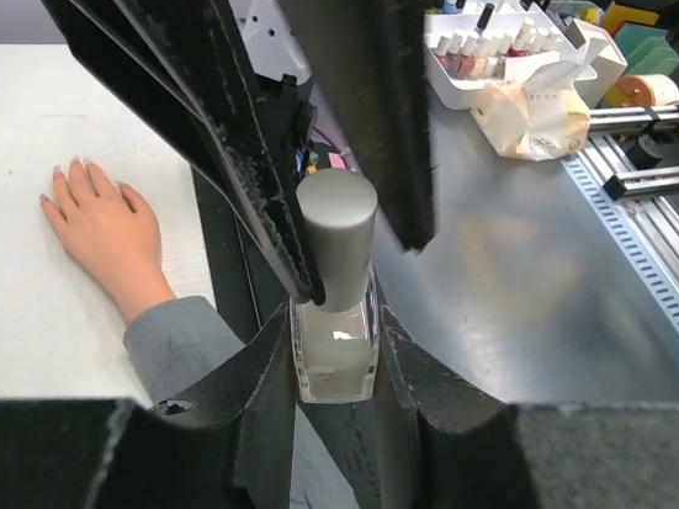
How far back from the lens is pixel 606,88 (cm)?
Approx. 189.1 cm
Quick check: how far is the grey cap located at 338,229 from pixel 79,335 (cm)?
Approx. 40.6 cm
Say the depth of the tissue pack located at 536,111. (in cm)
Approx. 63.5 cm
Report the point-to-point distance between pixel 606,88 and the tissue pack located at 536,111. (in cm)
Approx. 155.8 cm
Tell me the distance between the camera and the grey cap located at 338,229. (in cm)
Approx. 9.0 cm
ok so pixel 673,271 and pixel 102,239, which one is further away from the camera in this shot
Pixel 673,271
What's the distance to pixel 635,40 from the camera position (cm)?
Approx. 210.1 cm
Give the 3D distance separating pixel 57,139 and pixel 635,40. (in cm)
Approx. 238.9 cm
